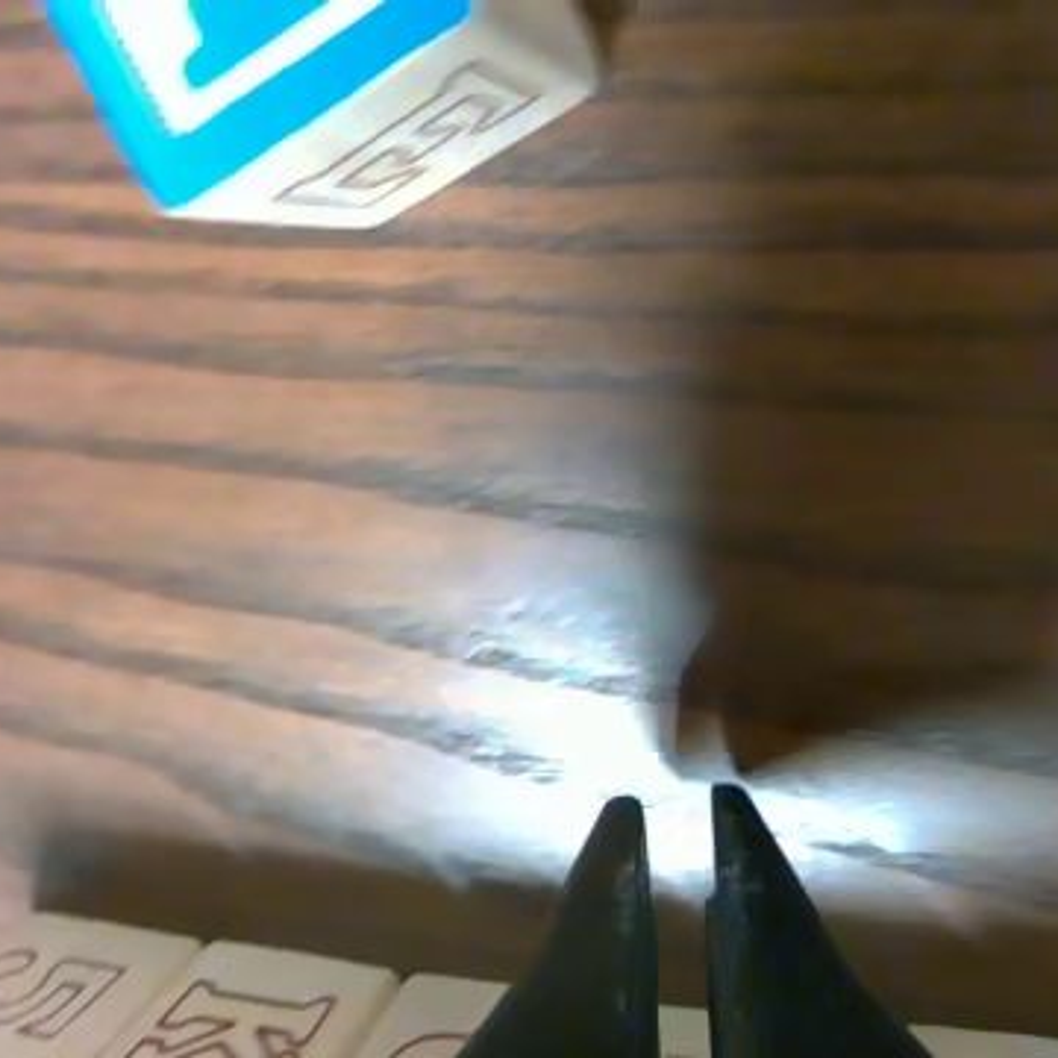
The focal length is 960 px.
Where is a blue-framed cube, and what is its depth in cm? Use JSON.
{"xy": [310, 92], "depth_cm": 6.6}
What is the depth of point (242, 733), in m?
0.120
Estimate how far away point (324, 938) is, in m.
0.126
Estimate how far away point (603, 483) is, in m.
0.101
